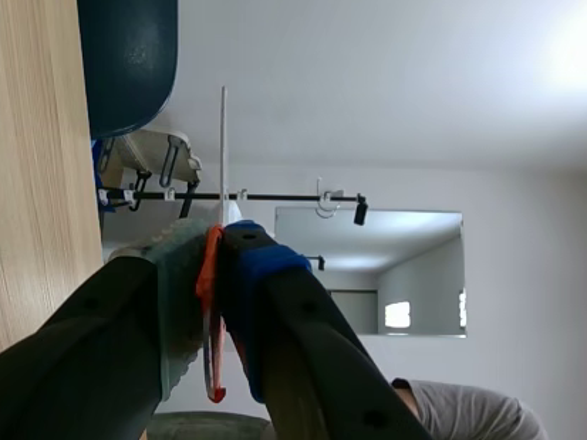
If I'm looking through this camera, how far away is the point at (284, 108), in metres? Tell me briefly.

From where the picture was taken, the point at (284, 108) is about 2.090 metres away.

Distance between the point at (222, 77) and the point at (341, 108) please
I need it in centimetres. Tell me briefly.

Going straight from the point at (222, 77) to the point at (341, 108) covers 47.9 centimetres.

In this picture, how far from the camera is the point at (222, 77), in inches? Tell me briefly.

The point at (222, 77) lies at roughly 73.2 inches from the camera.

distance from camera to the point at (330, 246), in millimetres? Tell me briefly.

From the viewpoint of this photo, the point at (330, 246) is 3071 millimetres away.

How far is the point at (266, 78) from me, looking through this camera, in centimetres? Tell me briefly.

The distance between the lens and the point at (266, 78) is 187.0 centimetres.

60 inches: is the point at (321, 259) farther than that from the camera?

Yes

